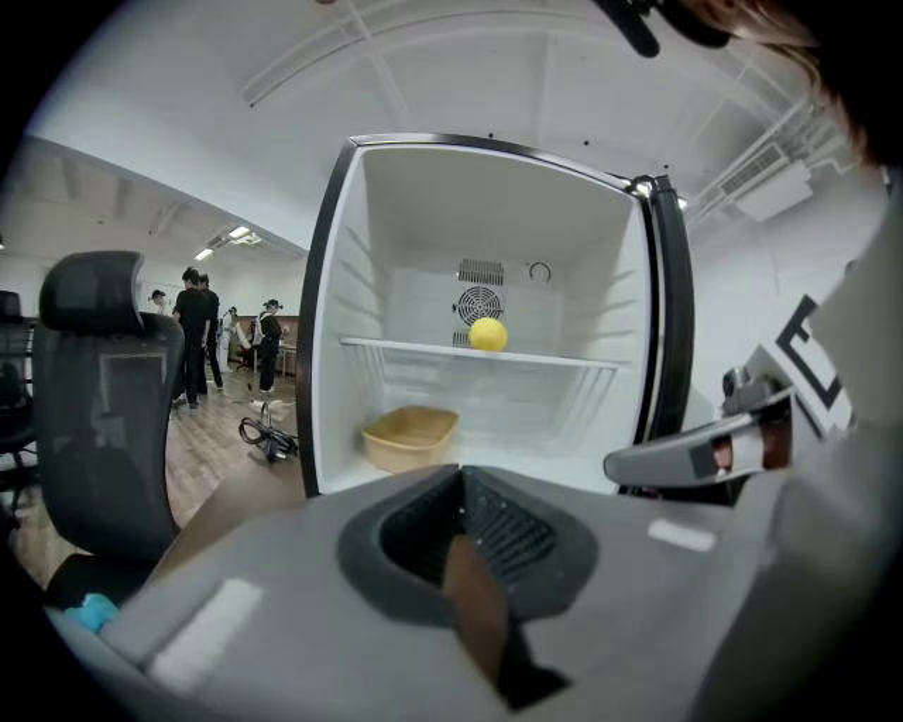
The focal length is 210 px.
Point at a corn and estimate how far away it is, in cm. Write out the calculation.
Position in the image: (490, 334)
Opposite edges: (470, 334), (507, 334)
Apparent span = 507 - 470 = 37 px
Physical span ≈ 4.5 cm
Depth = focal length * physical span / apparent span = 210 * 4.5 / 37 = 25.5 cm
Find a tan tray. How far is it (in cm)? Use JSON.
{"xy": [409, 435], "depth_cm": 37.6}
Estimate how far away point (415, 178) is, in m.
0.239
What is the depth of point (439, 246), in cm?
40.1
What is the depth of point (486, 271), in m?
0.410
